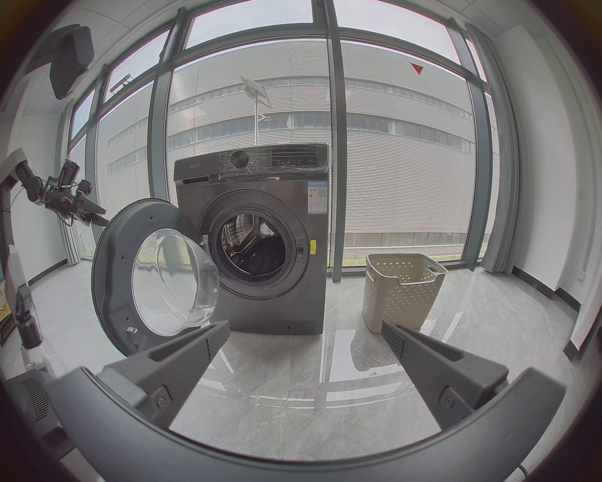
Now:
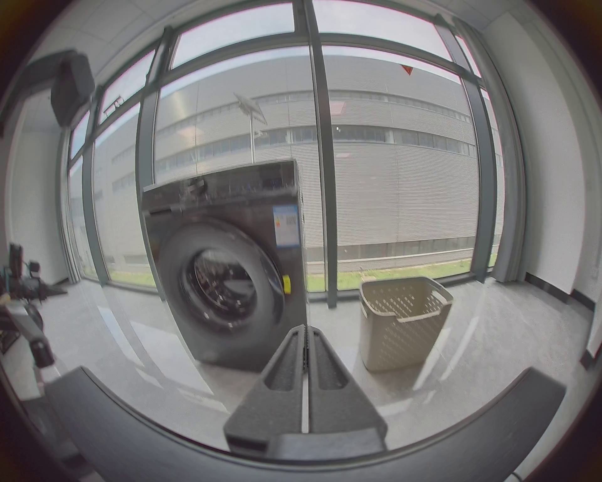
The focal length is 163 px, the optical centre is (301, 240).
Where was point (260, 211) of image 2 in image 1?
[295, 183]
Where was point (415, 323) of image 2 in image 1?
[414, 287]
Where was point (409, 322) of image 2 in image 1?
[409, 285]
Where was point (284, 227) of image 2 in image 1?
[315, 198]
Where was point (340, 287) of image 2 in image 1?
[344, 264]
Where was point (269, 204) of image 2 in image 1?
[304, 178]
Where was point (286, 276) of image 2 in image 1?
[313, 240]
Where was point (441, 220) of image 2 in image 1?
[437, 209]
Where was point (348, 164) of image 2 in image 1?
[357, 151]
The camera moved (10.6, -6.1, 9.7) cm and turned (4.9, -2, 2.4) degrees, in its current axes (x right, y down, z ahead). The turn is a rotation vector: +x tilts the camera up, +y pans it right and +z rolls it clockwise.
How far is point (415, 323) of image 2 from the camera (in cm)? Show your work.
In image 1: (414, 287)
Lens distortion: too large to triangulate
Depth by eye ≈ 47.5 cm
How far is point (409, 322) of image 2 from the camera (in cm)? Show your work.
In image 1: (409, 285)
Lens distortion: too large to triangulate
Depth by eye ≈ 47.5 cm
